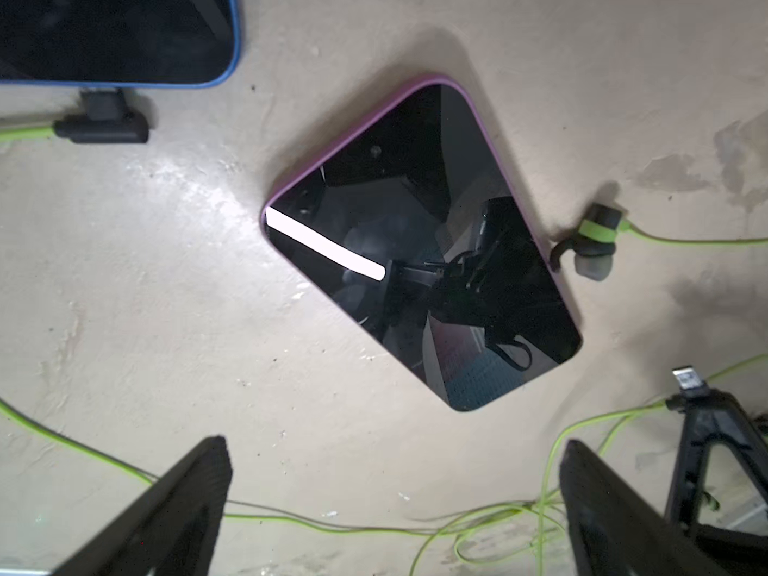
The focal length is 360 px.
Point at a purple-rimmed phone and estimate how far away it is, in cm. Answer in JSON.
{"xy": [422, 240], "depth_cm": 12.7}
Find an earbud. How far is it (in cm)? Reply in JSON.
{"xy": [595, 240], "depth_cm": 13.8}
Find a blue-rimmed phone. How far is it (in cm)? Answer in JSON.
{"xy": [64, 8], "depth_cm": 7.8}
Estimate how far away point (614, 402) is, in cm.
21.7
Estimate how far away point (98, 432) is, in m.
0.159
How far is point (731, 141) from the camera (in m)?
0.130
